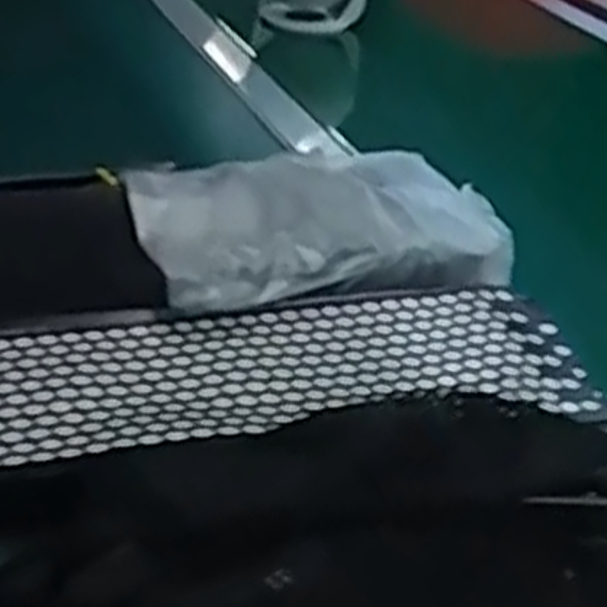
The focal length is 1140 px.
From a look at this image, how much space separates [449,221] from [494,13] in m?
0.82

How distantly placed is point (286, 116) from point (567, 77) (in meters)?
0.42

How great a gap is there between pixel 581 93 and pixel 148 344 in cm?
90.7

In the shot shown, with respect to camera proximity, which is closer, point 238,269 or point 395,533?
point 395,533

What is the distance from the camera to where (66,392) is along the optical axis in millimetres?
537

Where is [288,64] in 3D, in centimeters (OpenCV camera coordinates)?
(-1.5, -24.4, 119.3)

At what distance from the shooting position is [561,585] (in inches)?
16.67

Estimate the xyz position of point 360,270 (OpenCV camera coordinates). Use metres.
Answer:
(0.031, -0.018, 0.627)

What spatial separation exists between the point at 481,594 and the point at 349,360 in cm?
18.5

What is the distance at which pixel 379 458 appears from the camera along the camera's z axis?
40.4cm

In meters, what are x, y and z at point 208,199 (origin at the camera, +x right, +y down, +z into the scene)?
(-0.054, -0.059, 0.665)

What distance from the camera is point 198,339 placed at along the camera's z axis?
581mm

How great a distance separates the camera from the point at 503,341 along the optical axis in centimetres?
60.0

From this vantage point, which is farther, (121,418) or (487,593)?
(121,418)

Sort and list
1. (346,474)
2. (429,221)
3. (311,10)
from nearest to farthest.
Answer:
1. (346,474)
2. (429,221)
3. (311,10)

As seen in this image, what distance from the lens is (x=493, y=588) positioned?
418 millimetres

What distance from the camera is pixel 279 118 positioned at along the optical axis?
1119mm

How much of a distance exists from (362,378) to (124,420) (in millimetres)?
122

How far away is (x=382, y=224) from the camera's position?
2.121ft

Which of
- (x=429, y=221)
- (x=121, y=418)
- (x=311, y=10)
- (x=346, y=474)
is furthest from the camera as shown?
(x=311, y=10)

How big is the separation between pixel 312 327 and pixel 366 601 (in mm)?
215

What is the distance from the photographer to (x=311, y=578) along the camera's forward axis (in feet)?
1.32
